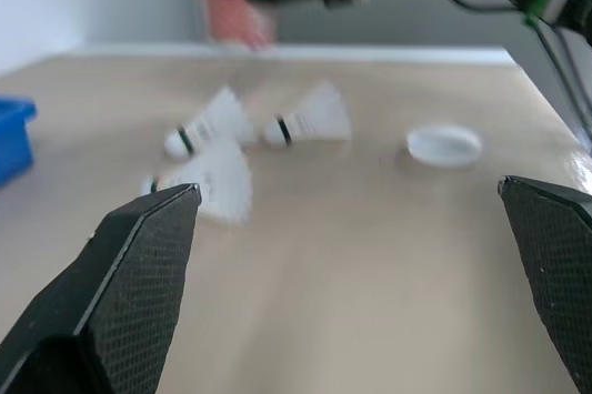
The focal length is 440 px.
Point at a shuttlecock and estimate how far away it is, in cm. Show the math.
Position in the image: (224, 119)
Edge pixels: (169, 155), (244, 112)
Span in the image = √((244 − 169)² + (155 − 112)²) = 86 px
Real span ≈ 7.9 cm
Depth = focal length × real span ÷ span in the image = 440 × 7.9 ÷ 86 = 40.4 cm
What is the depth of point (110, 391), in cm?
5.9
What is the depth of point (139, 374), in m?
0.066
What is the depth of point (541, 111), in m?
0.459
